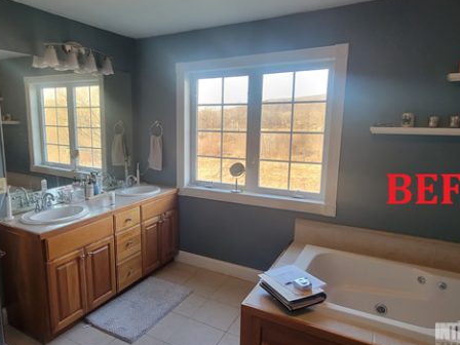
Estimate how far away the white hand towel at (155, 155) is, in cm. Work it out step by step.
Endpoints: (155, 135), (155, 170)
Actual size ≈ 36.8 cm
Size in pixels = 170 - 135 = 35 px
Focal length ≈ 330 px
Distance = focal length * actual size / size in pixels = 330 * 36.8 / 35 = 347.0 cm
